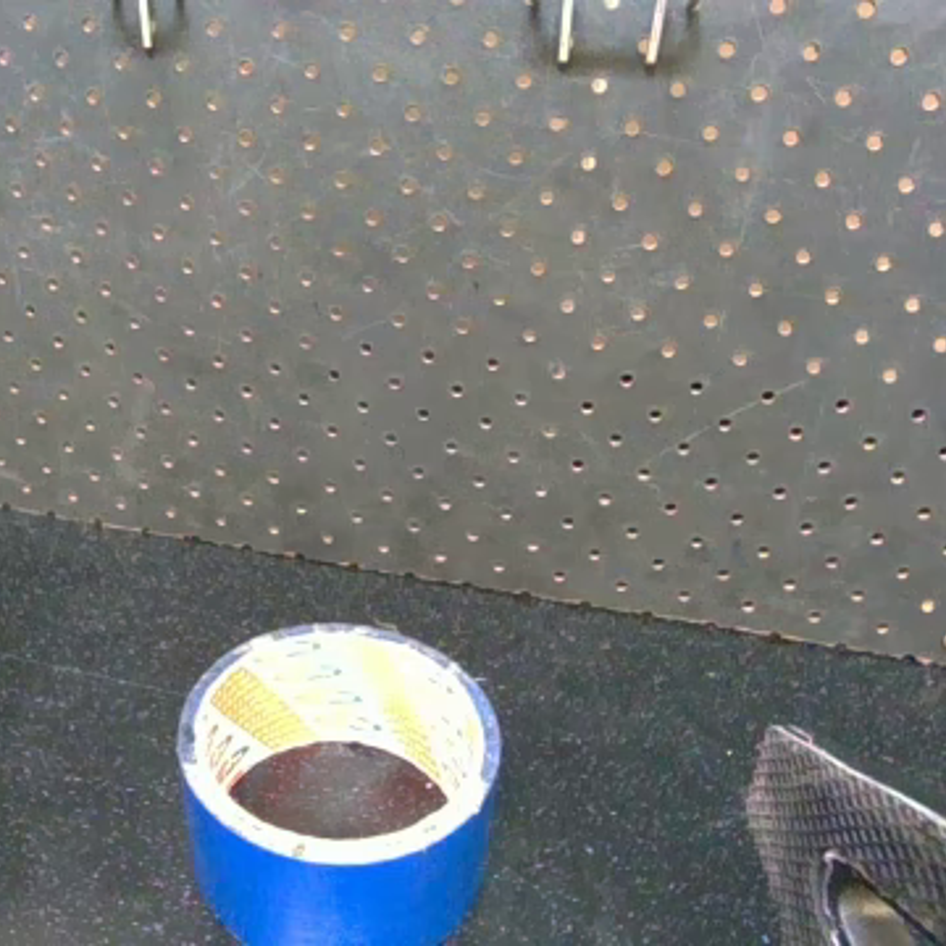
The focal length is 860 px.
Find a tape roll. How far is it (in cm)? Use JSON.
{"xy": [314, 684], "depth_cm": 27.5}
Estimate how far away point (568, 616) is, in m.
0.368
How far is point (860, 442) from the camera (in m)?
0.318
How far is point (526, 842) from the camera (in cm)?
27.1
